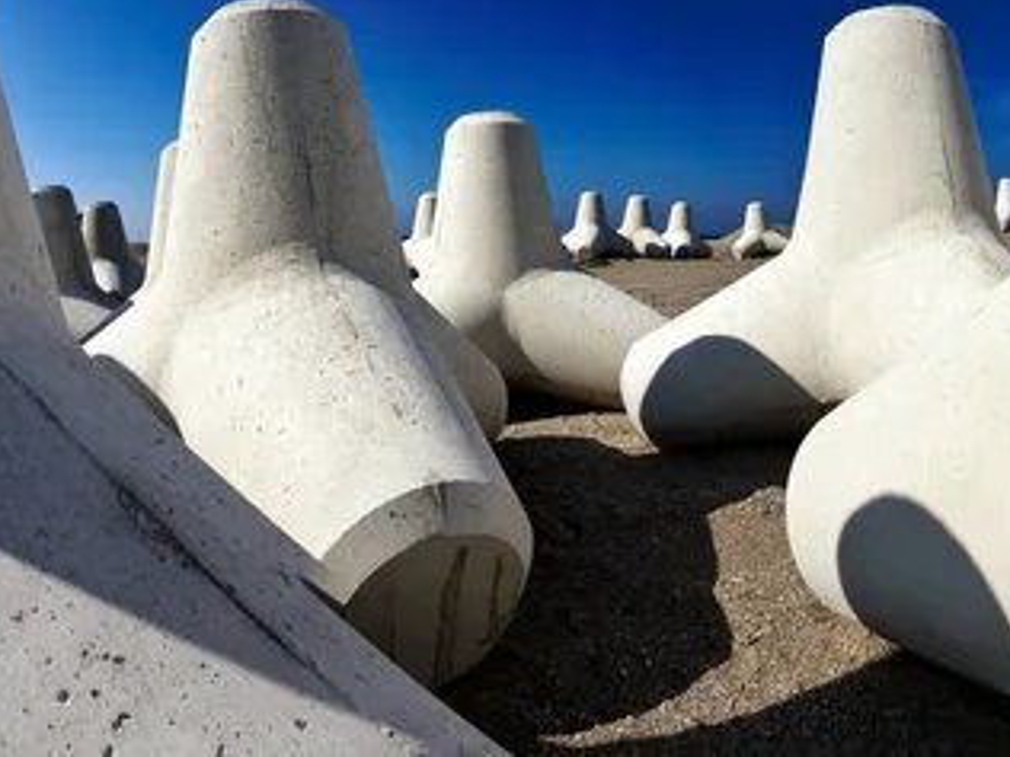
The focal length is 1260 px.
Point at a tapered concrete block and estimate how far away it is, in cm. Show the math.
Pixel: (324, 349)
Endpoints: (209, 23), (445, 675)
Size in pixels = sqrt((445 - 209)^2 + (675 - 23)^2) = 693 px
Real size: about 225.0 cm
Distance from the camera = focal length * real size / size in pixels = 1260 * 225.0 / 693 = 409.1 cm
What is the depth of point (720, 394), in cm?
553.3
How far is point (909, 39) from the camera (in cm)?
550.6
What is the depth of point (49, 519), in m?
2.09
